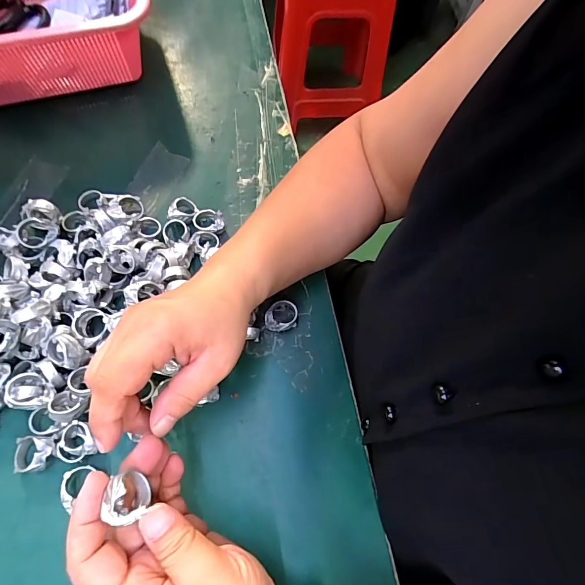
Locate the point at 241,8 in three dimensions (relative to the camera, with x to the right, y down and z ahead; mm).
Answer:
(-67, -362, 495)

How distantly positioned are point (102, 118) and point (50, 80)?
5.7 cm

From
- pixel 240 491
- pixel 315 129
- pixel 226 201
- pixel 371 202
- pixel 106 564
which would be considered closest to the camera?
pixel 106 564

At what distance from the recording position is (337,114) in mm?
1304

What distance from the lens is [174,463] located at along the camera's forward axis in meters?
0.220

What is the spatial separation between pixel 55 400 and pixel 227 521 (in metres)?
0.158

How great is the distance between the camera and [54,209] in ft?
1.058

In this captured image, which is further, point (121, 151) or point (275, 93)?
point (275, 93)

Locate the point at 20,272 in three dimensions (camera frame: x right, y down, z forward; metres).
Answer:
(-0.234, -0.016, 0.309)

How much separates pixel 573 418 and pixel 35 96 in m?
0.529

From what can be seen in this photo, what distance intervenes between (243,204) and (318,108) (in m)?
1.052

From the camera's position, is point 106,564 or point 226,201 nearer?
point 106,564

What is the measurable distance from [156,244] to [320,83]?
1647 mm

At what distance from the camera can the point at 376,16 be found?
1188mm

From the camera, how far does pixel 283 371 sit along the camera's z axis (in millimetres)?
304

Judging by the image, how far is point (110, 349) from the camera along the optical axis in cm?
19.7

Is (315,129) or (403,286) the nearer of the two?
(403,286)

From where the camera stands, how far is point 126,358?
0.186 metres

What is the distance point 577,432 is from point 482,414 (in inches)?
1.37

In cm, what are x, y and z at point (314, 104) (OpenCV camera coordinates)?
(7.1, -61.8, 126.6)

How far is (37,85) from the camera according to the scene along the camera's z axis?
388mm

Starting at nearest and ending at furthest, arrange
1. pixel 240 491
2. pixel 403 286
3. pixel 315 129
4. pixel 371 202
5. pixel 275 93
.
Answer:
pixel 403 286, pixel 240 491, pixel 371 202, pixel 275 93, pixel 315 129

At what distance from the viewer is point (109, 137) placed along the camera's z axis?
1.308 feet
